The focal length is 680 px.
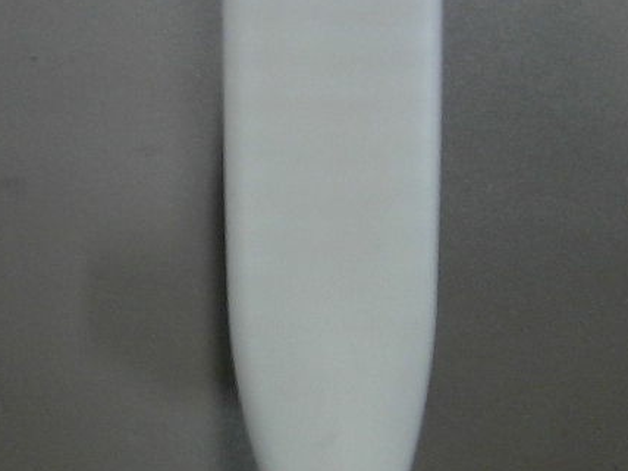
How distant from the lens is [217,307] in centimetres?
21.4

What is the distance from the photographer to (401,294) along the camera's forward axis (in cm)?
13.7

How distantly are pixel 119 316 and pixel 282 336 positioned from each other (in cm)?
9.8

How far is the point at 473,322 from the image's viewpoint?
0.213 m

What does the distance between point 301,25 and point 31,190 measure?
122mm

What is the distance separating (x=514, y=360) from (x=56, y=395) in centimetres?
14.4

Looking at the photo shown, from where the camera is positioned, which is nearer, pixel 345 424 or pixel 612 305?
pixel 345 424

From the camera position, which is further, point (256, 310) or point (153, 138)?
point (153, 138)

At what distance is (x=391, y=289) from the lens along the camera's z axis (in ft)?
0.447

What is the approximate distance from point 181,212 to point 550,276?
0.379ft

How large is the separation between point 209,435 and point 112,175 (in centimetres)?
8.8

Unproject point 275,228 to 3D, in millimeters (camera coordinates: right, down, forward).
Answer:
(-8, -1, 136)

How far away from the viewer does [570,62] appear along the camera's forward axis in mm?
210

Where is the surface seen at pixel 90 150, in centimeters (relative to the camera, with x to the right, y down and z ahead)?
(-7.2, -2.7, 21.3)

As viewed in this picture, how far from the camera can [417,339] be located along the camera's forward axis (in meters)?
0.138

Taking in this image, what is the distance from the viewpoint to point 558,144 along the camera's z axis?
211 mm

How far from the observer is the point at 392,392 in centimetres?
13.6

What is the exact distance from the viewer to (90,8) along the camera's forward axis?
212 mm

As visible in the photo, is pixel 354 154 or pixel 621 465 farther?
pixel 621 465

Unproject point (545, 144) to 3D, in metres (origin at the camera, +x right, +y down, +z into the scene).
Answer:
(0.070, -0.028, 0.211)
